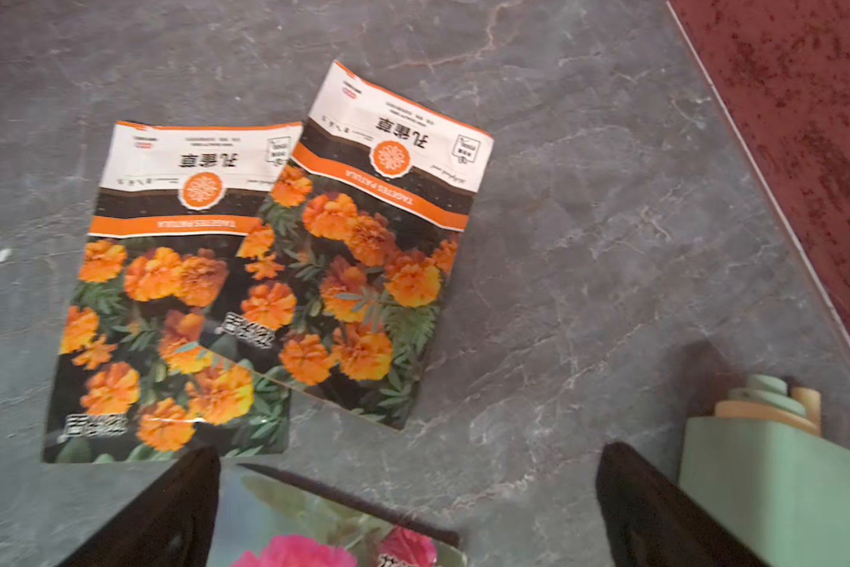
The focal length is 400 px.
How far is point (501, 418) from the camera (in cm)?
20.0
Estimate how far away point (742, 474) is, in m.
0.159
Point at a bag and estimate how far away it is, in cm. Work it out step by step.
Location: (157, 389)
Edge pixels: (164, 459), (178, 127)
Size in pixels = sqrt((178 - 164)^2 + (459 - 127)^2) = 332 px
True size: about 17.4 cm
Depth = focal length * true size / size in pixels = 400 * 17.4 / 332 = 21.0 cm
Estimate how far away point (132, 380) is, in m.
0.194
